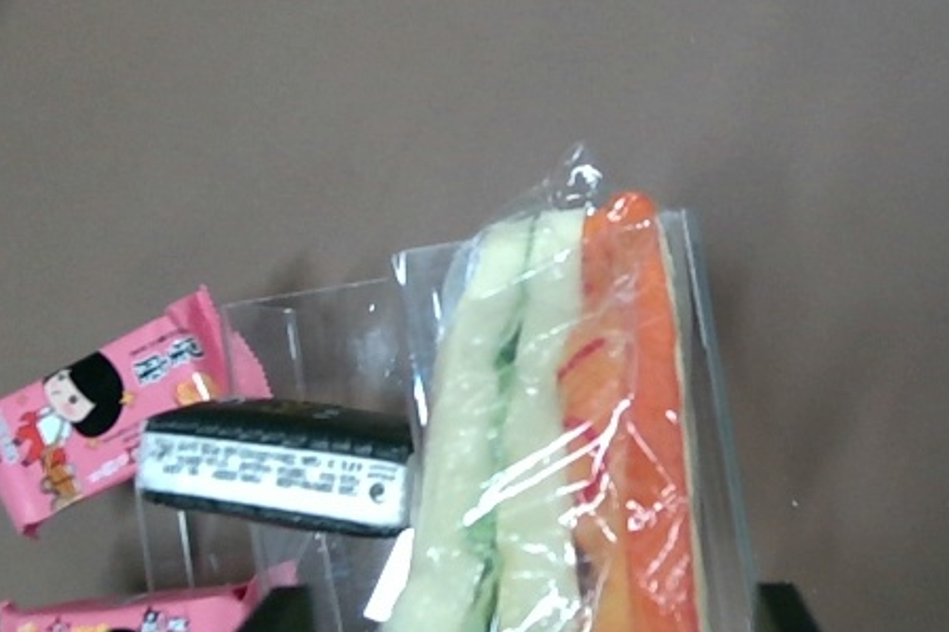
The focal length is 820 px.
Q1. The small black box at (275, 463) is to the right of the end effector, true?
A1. no

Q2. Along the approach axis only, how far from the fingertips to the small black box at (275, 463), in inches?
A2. 2.5 in

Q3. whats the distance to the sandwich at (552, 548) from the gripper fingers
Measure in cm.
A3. 2.9 cm

